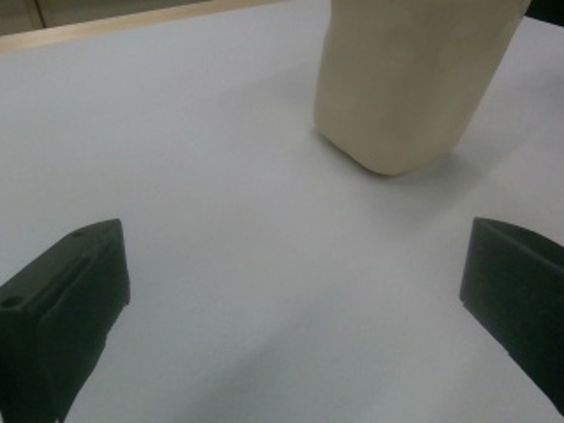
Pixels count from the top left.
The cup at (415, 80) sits 19.2 cm from the camera.
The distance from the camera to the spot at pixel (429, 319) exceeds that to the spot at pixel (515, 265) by 9.7 cm.
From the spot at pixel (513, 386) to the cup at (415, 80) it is 14.3 cm.
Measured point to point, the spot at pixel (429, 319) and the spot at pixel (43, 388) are 16.1 cm apart.
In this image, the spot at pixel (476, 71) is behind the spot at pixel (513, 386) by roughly 4.7 cm.
